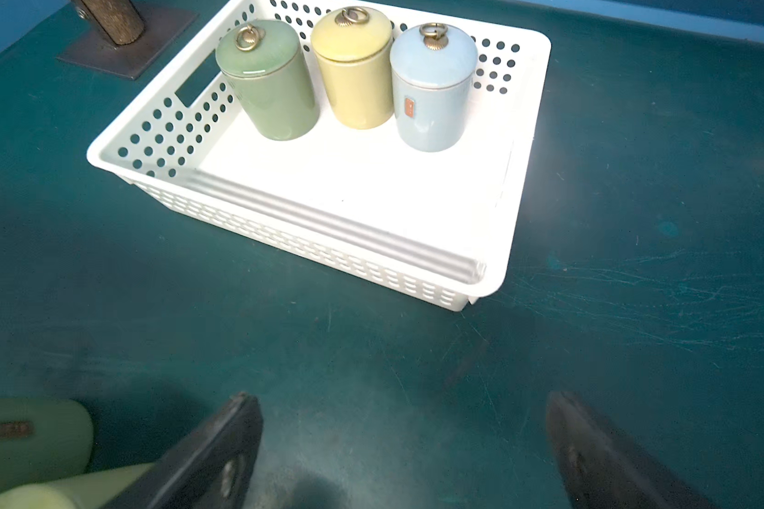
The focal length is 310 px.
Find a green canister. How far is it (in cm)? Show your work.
Pixel: (260, 59)
Endpoints: (237, 97), (306, 63)
Size in the image = √((306 − 237)² + (97 − 63)²) = 77 px
Actual size ≈ 7.5 cm
Depth = focal length × actual size ÷ size in the image = 310 × 7.5 ÷ 77 = 30.2 cm
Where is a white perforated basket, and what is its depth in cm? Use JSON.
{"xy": [405, 216], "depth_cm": 31.6}
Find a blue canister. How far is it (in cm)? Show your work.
Pixel: (432, 51)
Endpoints: (392, 79), (468, 94)
Size in the image = √((468 − 392)² + (94 − 79)²) = 77 px
Actual size ≈ 7.2 cm
Depth = focal length × actual size ÷ size in the image = 310 × 7.2 ÷ 77 = 29.0 cm
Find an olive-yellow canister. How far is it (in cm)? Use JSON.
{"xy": [353, 32], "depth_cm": 29.1}
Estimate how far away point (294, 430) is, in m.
0.238
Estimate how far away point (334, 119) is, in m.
0.374
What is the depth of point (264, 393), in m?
0.249
